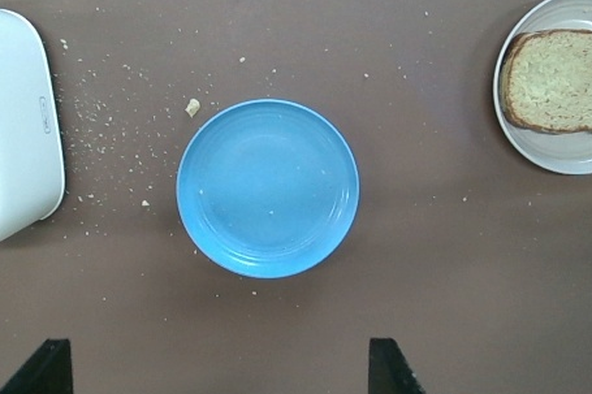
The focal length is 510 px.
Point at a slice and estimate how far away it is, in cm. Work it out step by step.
Pixel: (566, 78)
Opposite edges: (567, 131), (571, 30)
Size in pixels = √((571 − 567)² + (131 − 30)²) = 101 px
Real size ≈ 10.7 cm
Distance from the camera = focal length × real size / size in pixels = 510 × 10.7 / 101 = 54.0 cm
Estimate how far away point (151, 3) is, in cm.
54.1
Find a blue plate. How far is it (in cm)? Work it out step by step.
Pixel: (268, 182)
Opposite edges: (177, 189), (358, 189)
Size in pixels = 358 − 177 = 181 px
Real size ≈ 19.7 cm
Distance from the camera = focal length × real size / size in pixels = 510 × 19.7 / 181 = 55.5 cm
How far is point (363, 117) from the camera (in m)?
0.559
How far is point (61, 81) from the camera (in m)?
0.552
